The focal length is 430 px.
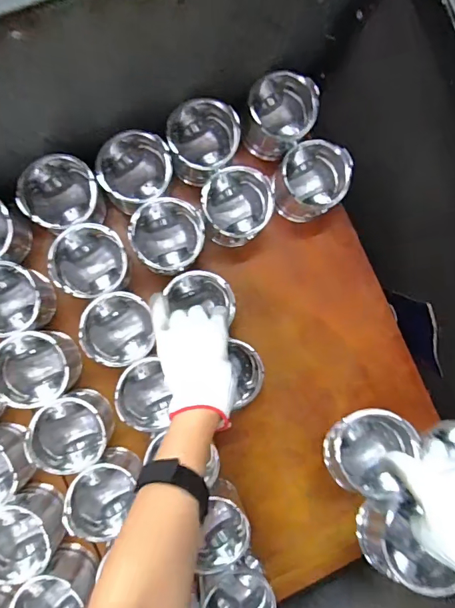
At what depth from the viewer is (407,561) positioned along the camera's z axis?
1.450 feet

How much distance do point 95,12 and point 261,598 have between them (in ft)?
2.266

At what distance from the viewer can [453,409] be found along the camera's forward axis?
0.653 metres

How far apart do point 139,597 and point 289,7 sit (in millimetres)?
558

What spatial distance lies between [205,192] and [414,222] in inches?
13.11

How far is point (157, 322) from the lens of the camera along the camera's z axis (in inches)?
19.67

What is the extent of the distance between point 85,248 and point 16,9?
280 millimetres

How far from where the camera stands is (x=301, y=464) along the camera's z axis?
2.058ft

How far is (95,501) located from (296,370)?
0.326 meters

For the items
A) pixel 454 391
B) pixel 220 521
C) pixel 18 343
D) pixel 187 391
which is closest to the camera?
pixel 187 391

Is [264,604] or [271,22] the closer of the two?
[271,22]

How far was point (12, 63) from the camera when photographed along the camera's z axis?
1.206 ft

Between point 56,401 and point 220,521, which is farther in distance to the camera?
point 220,521

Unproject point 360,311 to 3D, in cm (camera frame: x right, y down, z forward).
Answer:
(19.3, 1.1, 62.9)

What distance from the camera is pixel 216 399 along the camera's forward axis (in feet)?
1.509

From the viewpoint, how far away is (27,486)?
0.571 metres

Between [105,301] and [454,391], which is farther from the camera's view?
[454,391]

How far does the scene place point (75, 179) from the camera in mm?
571

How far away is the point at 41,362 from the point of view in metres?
0.574

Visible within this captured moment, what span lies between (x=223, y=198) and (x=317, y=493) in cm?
43.6

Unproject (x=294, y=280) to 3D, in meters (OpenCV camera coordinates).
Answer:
(0.099, -0.035, 0.638)

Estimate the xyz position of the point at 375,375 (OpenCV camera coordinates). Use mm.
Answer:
(217, 104, 633)

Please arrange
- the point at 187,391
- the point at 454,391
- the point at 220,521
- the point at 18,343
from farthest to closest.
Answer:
1. the point at 454,391
2. the point at 220,521
3. the point at 18,343
4. the point at 187,391
